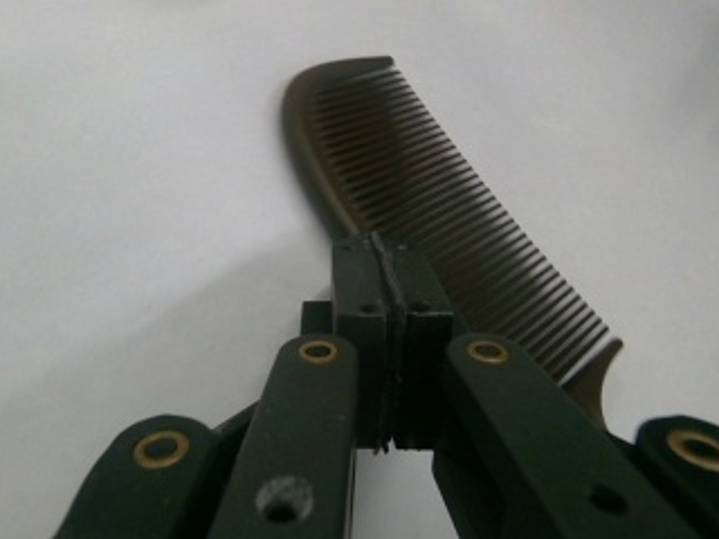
Is the spot at [574, 203] nearer than 8cm to the camera or not? (Y/N) -> N.
Is the spot at [544, 183] nearer than 12cm to the camera or not? (Y/N) -> N.
Is the spot at [430, 23] nearer than 30cm to the camera or not? (Y/N) -> Y.
Is the spot at [398, 147] nearer than 7cm to the camera or not? (Y/N) -> N.
Is the spot at [68, 39] nearer than 7cm to the camera or not? (Y/N) -> N.
Is the spot at [117, 79] nearer than 18cm to the camera or not? (Y/N) -> Y.
